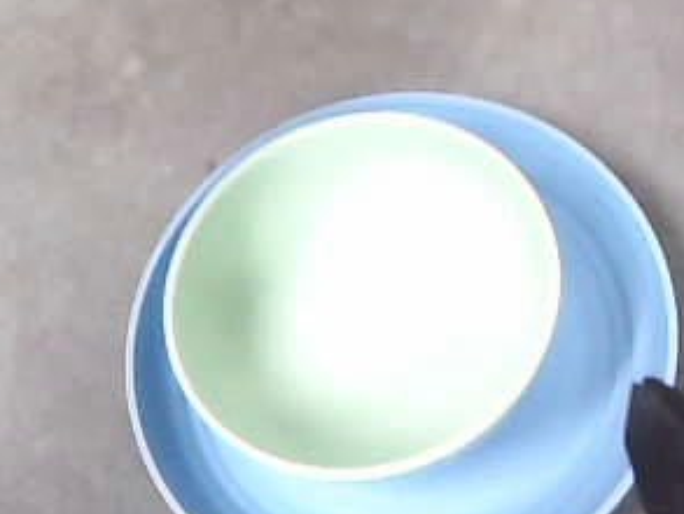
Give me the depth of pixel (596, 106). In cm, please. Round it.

44 centimeters.

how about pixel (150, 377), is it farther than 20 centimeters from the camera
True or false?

True.

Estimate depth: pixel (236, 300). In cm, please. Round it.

41 centimeters.

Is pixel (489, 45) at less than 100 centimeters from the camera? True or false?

True.

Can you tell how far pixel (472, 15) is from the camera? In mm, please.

477 millimeters.

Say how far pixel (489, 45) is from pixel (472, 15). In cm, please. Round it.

2 centimeters.

